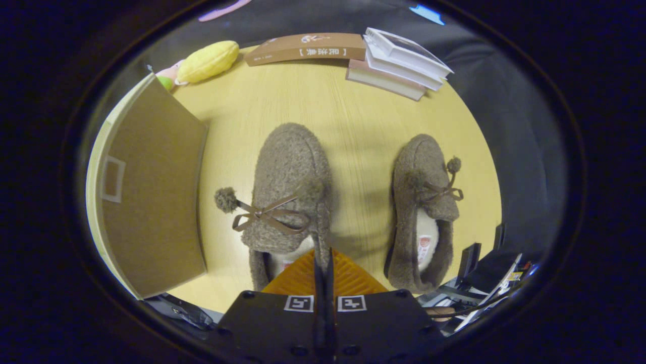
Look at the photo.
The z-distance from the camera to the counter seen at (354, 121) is 9.6 in.
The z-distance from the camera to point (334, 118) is 9.5 in.
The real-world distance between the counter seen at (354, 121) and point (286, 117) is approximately 4.3 in.
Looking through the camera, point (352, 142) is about 9.2 in away.
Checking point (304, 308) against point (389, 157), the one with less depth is point (304, 308).
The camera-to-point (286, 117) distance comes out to 9.2 in.
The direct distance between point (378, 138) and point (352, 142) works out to 1.8 in.
